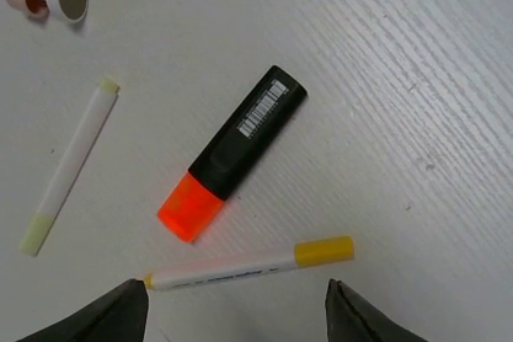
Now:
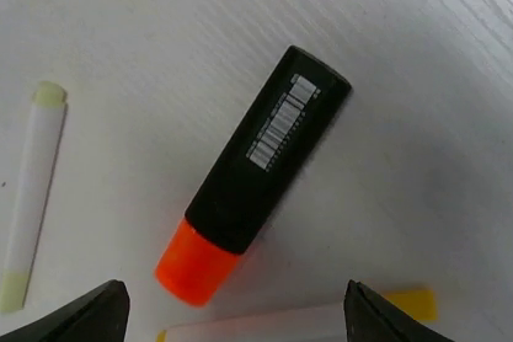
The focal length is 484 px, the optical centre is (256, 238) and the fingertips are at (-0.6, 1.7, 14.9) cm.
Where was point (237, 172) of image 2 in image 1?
[230, 139]
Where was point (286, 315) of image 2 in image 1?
[251, 255]
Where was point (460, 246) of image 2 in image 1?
[371, 205]
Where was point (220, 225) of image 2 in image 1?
[213, 176]
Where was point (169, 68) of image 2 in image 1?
[193, 76]
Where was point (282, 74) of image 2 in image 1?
[266, 79]
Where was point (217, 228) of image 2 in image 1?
[211, 178]
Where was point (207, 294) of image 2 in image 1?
[196, 231]
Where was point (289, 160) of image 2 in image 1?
[264, 133]
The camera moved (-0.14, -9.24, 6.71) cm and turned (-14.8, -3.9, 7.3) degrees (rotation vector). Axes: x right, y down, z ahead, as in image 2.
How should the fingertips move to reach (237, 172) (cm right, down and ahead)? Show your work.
Same point in image 1: (230, 139)
Lens distortion: small
Without the rotation = (230, 139) rotated by (14.8, 3.9, -7.3) degrees = (240, 1)
Disparity in y = 1 - 172 = -171 px
Pixels from centre = 1 - 238 = -237 px
Depth = (focal length * move down - pixels from centre * move ahead) / disparity = (484 * (-9.24) - (-237) * 6.71) / (-171) = (-4472.16 - (-1590.27)) / (-171) = -2881.89 / (-171) = 16.9 cm
Right of the camera = (x - centre x) * depth / focal length = (237 - 256) * 16.9 / 484 = -0.7 cm
Down from the camera = (y - centre y) * depth / focal length = (172 - 238) * 16.9 / 484 = -2.3 cm
From the fingertips = (right, down, depth) - fingertips = (-0.7, -2.3, 16.9) - (-0.6, 1.7, 14.9) = (-0.1, -4.0, 2.0) cm
Would closing now pinch that exact spot? no
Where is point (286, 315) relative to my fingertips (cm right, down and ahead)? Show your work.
Same point in image 1: (251, 255)
Lens distortion: small
Without the rotation = (251, 255) rotated by (14.8, 3.9, -7.3) degrees = (278, 127)
Disparity in y = 127 - 315 = -188 px
Pixels from centre = 127 - 238 = -111 px
Depth = (focal length * move down - pixels from centre * move ahead) / disparity = (484 * (-9.24) - (-111) * 6.71) / (-188) = (-4472.16 - (-744.81)) / (-188) = -3727.35 / (-188) = 19.8 cm
Right of the camera = (x - centre x) * depth / focal length = (286 - 256) * 19.8 / 484 = 1.2 cm
Down from the camera = (y - centre y) * depth / focal length = (315 - 238) * 19.8 / 484 = 3.2 cm
From the fingertips = (right, down, depth) - fingertips = (1.2, 3.2, 19.8) - (-0.6, 1.7, 14.9) = (1.8, 1.5, 4.9) cm
Would closing now pinch that exact spot? no
